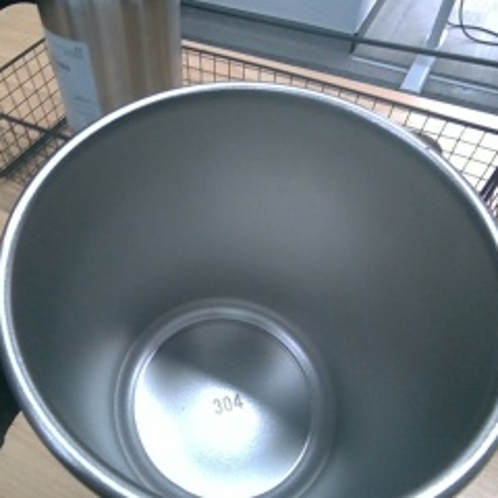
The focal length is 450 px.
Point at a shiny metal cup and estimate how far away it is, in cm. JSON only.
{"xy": [113, 36], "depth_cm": 25.4}
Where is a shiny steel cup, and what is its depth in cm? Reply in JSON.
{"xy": [262, 312], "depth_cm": 11.8}
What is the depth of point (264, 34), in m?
1.844
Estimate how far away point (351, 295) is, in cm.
9.7
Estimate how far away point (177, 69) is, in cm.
30.1
